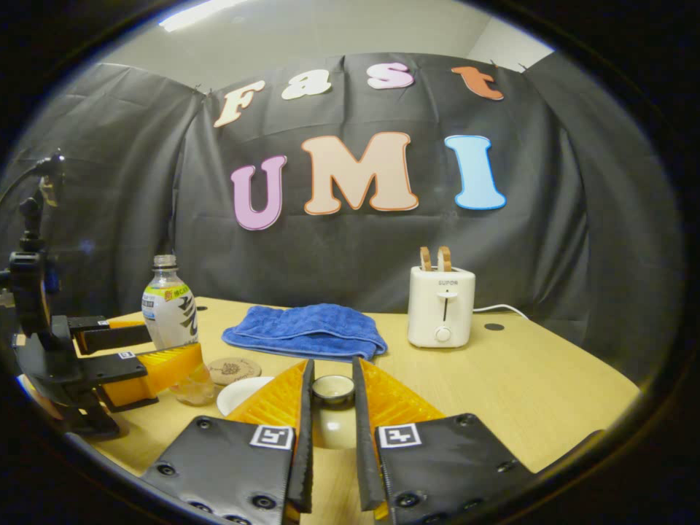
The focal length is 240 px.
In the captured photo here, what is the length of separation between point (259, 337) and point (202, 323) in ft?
0.784

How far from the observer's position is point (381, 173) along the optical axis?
739 mm

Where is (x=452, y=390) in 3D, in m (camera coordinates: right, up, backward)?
(0.153, -0.208, -0.269)

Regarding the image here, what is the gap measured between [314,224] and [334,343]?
52.3cm

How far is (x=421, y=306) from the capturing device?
17.04 inches

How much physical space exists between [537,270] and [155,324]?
0.863 m

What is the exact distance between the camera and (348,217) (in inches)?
30.74

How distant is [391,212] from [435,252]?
0.205 meters

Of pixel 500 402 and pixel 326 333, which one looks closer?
pixel 500 402

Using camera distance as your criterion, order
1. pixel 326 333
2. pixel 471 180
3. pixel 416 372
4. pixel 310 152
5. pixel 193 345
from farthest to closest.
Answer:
pixel 310 152
pixel 471 180
pixel 326 333
pixel 416 372
pixel 193 345

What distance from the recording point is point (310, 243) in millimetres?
819

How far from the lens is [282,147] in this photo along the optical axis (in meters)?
0.824

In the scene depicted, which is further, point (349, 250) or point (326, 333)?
point (349, 250)

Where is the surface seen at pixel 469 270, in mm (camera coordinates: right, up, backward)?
(365, -24, -645)

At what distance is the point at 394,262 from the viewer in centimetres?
75.7

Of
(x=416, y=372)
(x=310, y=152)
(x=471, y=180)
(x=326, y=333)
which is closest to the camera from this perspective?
(x=416, y=372)

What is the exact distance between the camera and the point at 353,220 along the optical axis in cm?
77.8

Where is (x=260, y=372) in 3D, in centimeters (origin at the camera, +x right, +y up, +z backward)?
(-14.1, -20.0, -31.8)

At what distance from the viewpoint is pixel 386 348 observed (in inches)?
16.24

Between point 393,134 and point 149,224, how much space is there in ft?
3.558

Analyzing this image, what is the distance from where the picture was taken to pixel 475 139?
61.4 centimetres

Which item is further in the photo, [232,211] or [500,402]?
[232,211]

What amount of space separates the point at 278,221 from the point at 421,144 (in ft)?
2.028
